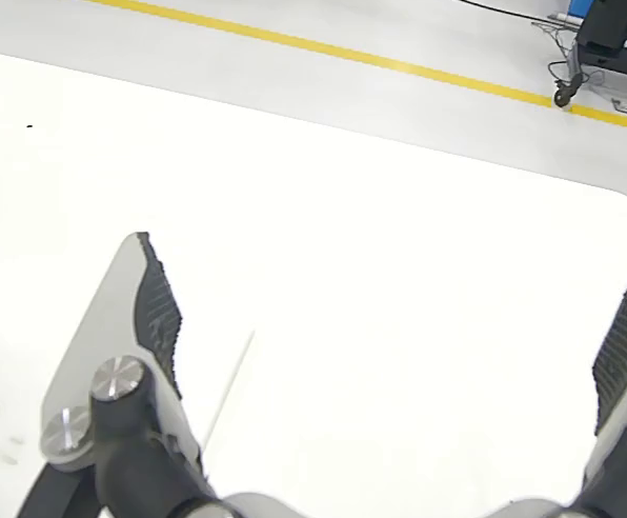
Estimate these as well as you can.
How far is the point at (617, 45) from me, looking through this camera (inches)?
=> About 72.6 in.
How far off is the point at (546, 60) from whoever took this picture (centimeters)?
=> About 219.5 cm.
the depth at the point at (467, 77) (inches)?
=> About 79.6 in.
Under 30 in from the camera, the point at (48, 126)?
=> Yes.
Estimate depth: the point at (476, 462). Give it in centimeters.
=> About 30.1 cm.
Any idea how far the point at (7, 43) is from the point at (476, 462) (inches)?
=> About 87.5 in.
